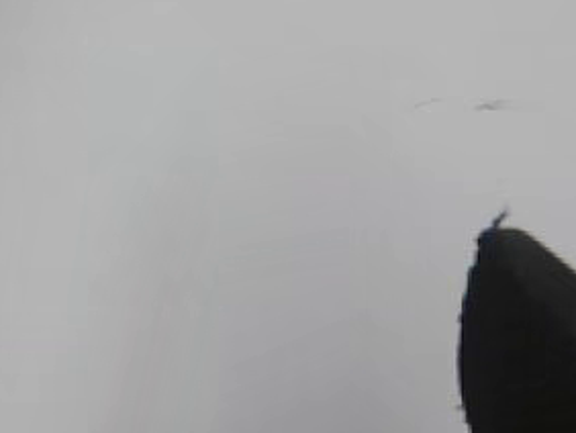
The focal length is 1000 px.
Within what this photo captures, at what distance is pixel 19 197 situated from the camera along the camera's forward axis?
1.142ft

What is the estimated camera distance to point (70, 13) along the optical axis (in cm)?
38.5

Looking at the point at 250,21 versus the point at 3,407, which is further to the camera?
the point at 250,21

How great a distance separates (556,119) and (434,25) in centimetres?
6.1

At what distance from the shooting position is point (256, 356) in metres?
0.34

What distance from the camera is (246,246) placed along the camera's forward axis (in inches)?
13.85

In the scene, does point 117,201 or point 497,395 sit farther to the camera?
point 117,201

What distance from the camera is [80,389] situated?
0.32 metres

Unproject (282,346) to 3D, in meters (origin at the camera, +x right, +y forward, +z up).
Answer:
(-0.002, 0.338, -0.042)

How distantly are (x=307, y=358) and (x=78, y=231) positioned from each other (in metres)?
0.09

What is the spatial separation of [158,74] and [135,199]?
2.14 inches

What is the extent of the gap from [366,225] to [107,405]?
110 mm

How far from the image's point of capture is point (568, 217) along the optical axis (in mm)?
375

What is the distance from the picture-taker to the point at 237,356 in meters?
0.33

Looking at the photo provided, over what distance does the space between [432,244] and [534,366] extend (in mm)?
260

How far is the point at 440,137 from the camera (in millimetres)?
383

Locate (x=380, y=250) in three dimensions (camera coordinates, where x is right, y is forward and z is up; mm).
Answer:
(32, 358, -12)

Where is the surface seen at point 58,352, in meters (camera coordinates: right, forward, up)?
(-0.074, 0.327, -0.044)

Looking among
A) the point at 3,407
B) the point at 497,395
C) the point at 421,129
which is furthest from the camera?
the point at 421,129

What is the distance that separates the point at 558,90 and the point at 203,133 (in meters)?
0.14

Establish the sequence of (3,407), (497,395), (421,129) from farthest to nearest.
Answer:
1. (421,129)
2. (3,407)
3. (497,395)

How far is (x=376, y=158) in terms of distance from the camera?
1.230 feet
